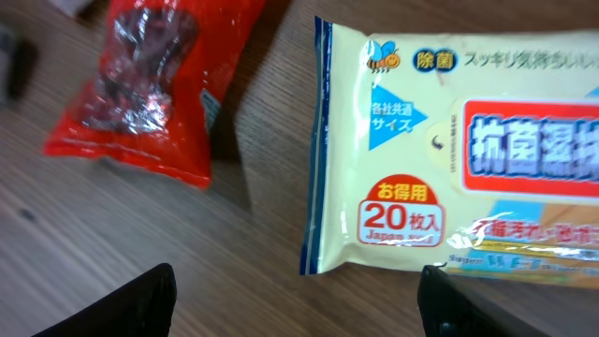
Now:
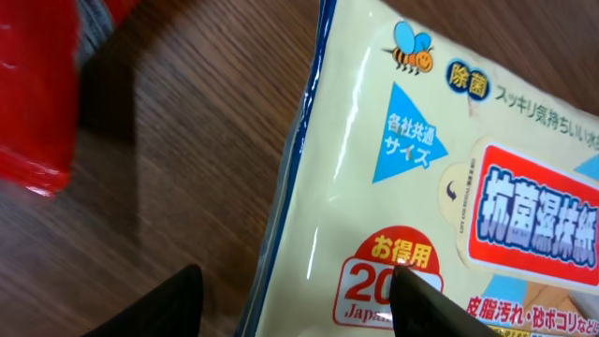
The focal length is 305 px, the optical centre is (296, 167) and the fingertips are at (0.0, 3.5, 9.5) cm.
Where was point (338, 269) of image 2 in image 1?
[356, 209]
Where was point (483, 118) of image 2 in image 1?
[455, 83]
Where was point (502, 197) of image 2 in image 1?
[492, 138]
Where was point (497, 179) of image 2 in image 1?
[483, 125]
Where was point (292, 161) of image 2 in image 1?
[320, 150]
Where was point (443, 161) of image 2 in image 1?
[424, 123]
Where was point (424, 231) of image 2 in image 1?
[418, 175]
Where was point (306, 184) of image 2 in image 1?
[331, 162]
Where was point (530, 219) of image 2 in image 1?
[533, 150]
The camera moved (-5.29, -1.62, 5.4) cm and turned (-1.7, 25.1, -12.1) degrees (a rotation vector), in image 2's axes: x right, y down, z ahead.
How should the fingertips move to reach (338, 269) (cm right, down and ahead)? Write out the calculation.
In image 1: (356, 209)
Lens distortion: small
With the camera's turn undone = (356, 209) rotated by (1.7, -25.1, 12.1) degrees = (212, 198)
Parallax in x = 212 - 338 = -126 px
Pixels from centre = 212 - 296 = -84 px
Depth = (focal length * move right - pixels from centre * move ahead) / parallax = (305 * (-5.29) - (-84) * 5.4) / (-126) = (-1613.45 - (-453.6)) / (-126) = -1159.85 / (-126) = 9.2 cm
Right of the camera = (x - centre x) * depth / focal length = (338 - 296) * 9.2 / 305 = 1.3 cm
Down from the camera = (y - centre y) * depth / focal length = (269 - 167) * 9.2 / 305 = 3.1 cm
Offset = (right, down, depth) - fingertips = (1.3, 3.1, 9.2) - (0.0, 3.5, 9.5) = (1.3, -0.4, -0.3) cm
Is that point where the fingertips would close? yes
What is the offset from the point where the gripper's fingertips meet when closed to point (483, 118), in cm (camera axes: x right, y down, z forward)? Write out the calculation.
In image 1: (455, 83)
Lens distortion: small
With the camera's turn undone = (455, 83) rotated by (1.7, -25.1, 12.1) degrees = (323, 102)
Parallax in x = 323 - 483 = -160 px
Pixels from centre = 323 - 296 = 27 px
Depth = (focal length * move right - pixels from centre * move ahead) / parallax = (305 * (-5.29) - 27 * 5.4) / (-160) = (-1613.45 - 145.8) / (-160) = -1759.25 / (-160) = 11.0 cm
Right of the camera = (x - centre x) * depth / focal length = (483 - 296) * 11.0 / 305 = 6.7 cm
Down from the camera = (y - centre y) * depth / focal length = (118 - 167) * 11.0 / 305 = -1.8 cm
Offset = (right, down, depth) - fingertips = (6.7, -1.8, 11.0) - (0.0, 3.5, 9.5) = (6.7, -5.3, 1.5) cm
Is that point where the fingertips would close? no
